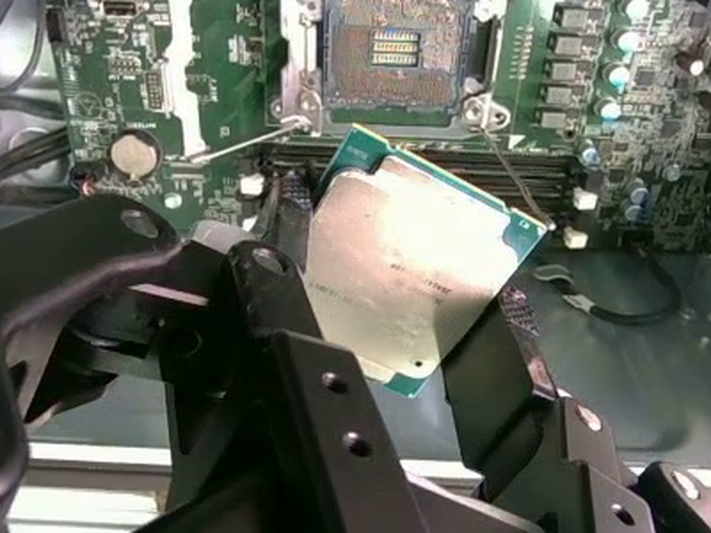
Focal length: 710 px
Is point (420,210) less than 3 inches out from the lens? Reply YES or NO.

NO

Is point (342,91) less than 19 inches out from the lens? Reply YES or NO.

YES

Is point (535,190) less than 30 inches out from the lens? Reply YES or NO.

YES

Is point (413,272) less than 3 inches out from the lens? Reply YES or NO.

NO

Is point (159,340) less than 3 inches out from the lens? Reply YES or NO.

NO

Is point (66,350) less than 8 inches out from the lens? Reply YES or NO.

YES

